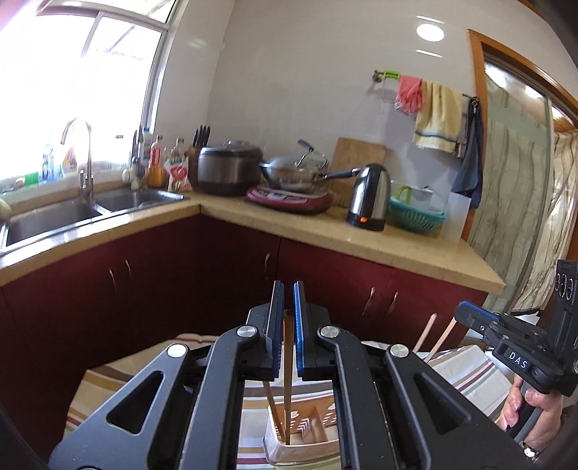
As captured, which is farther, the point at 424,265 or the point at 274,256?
the point at 274,256

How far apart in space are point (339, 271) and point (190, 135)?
1.312 meters

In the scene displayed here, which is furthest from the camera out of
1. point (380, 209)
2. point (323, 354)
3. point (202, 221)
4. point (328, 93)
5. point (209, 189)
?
point (328, 93)

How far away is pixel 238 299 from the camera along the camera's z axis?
86.6cm

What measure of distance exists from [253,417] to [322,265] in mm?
481

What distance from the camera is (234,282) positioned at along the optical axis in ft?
2.802

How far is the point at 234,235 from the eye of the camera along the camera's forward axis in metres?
0.791

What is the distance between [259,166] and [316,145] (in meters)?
0.422

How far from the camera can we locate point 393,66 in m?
0.850

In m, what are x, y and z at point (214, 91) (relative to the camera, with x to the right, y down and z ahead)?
(-0.548, -1.034, 1.316)

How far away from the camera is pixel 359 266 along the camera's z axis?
62.9 cm

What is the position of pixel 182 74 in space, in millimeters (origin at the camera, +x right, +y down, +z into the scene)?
(-691, -1026, 1041)

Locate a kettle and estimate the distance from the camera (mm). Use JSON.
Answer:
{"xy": [370, 197], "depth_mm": 713}

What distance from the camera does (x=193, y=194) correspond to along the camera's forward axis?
3.033 ft

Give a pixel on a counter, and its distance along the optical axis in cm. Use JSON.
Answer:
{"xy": [325, 238], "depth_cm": 64.5}

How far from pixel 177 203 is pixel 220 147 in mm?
313

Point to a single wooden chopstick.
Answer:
(288, 379)

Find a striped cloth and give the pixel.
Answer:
[108, 383]

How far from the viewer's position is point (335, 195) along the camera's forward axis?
1.087m

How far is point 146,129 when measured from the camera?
101.5 cm

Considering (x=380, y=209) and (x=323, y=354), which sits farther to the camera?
(x=380, y=209)
